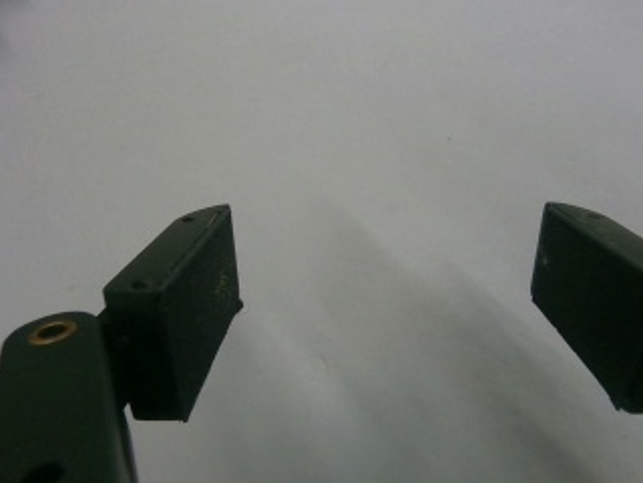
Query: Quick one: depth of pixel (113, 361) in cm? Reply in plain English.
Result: Looks like 7.1 centimeters.
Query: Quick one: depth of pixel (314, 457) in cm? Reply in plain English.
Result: Looks like 11.7 centimeters.
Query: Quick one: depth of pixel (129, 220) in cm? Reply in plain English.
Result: Looks like 16.4 centimeters.
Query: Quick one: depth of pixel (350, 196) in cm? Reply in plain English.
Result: Looks like 15.2 centimeters.
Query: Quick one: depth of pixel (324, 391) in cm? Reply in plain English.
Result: Looks like 12.5 centimeters.
